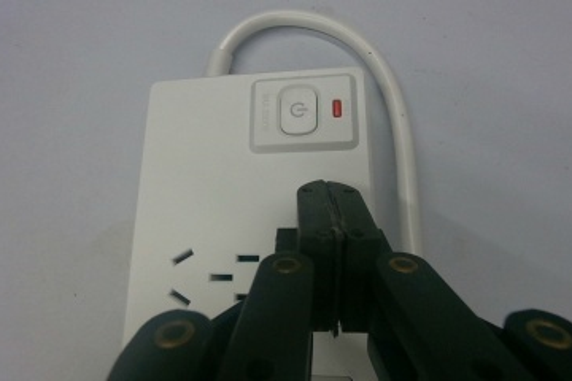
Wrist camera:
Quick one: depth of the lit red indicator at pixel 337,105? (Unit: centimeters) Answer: Maybe 12.3 centimeters.
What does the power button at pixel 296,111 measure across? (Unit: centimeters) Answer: Around 1.3 centimeters across.
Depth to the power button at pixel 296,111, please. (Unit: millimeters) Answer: The depth is 124 millimeters.
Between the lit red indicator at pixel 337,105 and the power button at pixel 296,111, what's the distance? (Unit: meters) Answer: They're about 0.015 meters apart.
